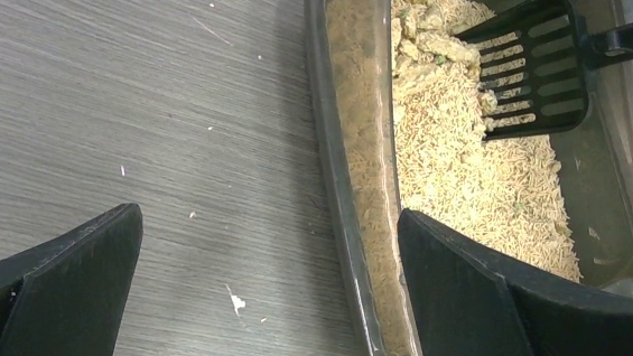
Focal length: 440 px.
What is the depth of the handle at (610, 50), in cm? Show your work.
Actual span ≈ 2.1 cm
Opposite edges: (606, 31), (614, 63)
Apparent span = sqrt((614 - 606)^2 + (63 - 31)^2) = 33 px
Depth = focal length * actual span / apparent span = 440 * 2.1 / 33 = 28.0 cm
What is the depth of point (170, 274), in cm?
29.7
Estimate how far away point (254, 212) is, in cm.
32.2
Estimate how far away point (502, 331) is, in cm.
8.1
